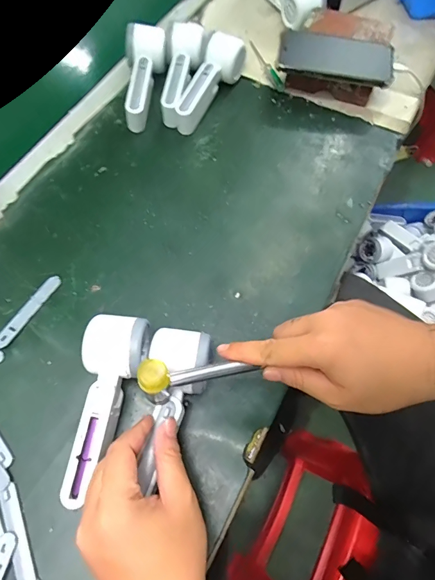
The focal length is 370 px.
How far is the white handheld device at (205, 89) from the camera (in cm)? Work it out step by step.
Opposite edges: (234, 36), (185, 135)
Actual span ~ 16.0 cm
Span in the image = sqrt((234 - 185)**2 + (135 - 36)**2) = 110 px
Distance from the camera = focal length * actual span / span in the image = 370 * 16.0 / 110 = 53.8 cm
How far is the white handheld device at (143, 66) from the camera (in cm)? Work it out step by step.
Opposite edges: (141, 23), (140, 132)
Actual span ~ 15.7 cm
Span in the image = sqrt((141 - 140)**2 + (132 - 23)**2) = 109 px
Distance from the camera = focal length * actual span / span in the image = 370 * 15.7 / 109 = 53.3 cm
